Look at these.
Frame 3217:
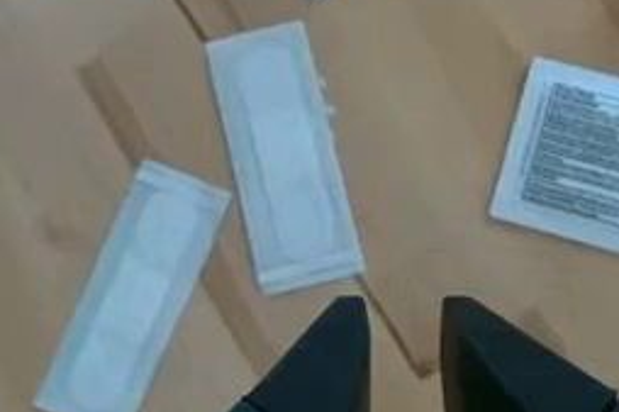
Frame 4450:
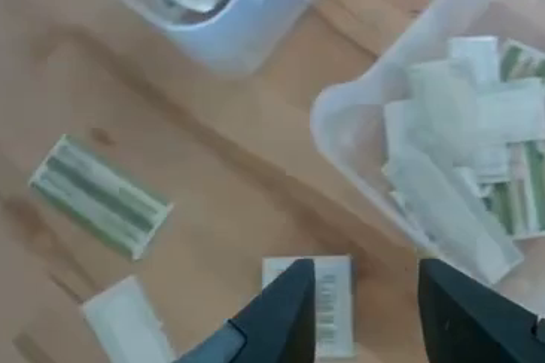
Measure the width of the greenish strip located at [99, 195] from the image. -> 0.037 m.
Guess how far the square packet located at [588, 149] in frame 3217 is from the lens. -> 0.255 m.
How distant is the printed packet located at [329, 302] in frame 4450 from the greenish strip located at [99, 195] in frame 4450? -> 0.156 m.
